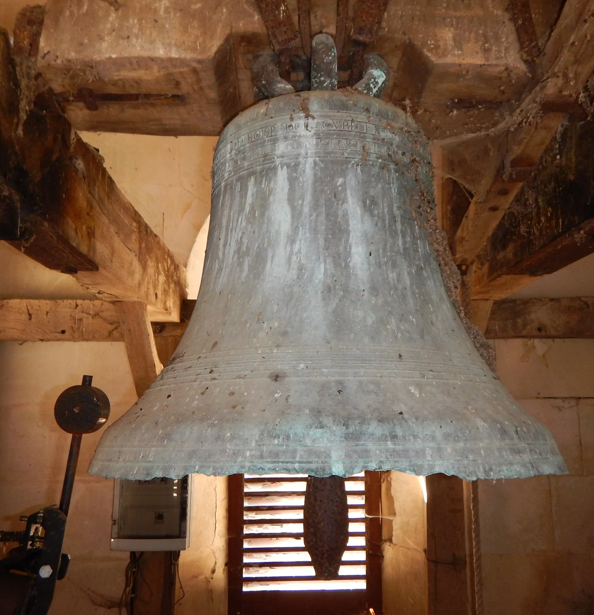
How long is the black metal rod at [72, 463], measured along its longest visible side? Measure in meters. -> about 0.38 m
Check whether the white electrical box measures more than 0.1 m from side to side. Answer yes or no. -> yes
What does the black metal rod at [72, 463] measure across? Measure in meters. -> about 0.03 m
